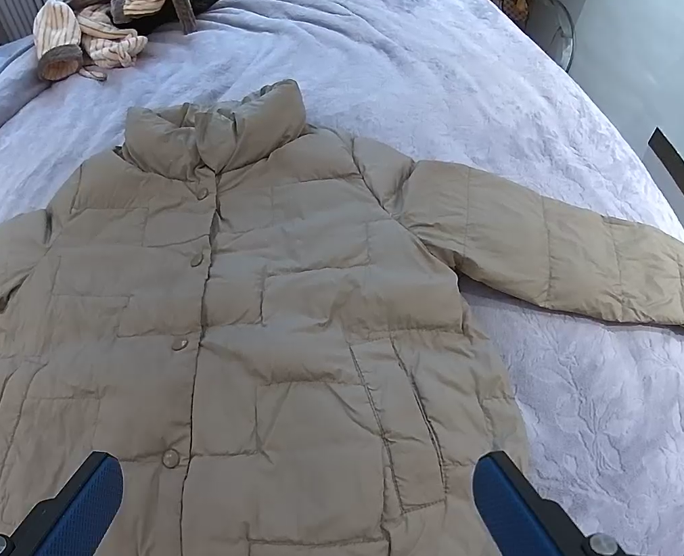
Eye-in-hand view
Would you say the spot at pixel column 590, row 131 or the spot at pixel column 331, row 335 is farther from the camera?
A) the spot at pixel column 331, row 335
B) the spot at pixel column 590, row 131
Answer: B
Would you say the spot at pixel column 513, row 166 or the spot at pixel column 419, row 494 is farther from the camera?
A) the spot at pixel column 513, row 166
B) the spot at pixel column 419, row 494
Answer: A
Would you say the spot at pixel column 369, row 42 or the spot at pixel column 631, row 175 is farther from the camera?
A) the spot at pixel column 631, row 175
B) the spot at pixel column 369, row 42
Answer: B
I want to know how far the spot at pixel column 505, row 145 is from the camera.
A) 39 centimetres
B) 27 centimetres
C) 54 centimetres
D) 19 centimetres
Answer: C
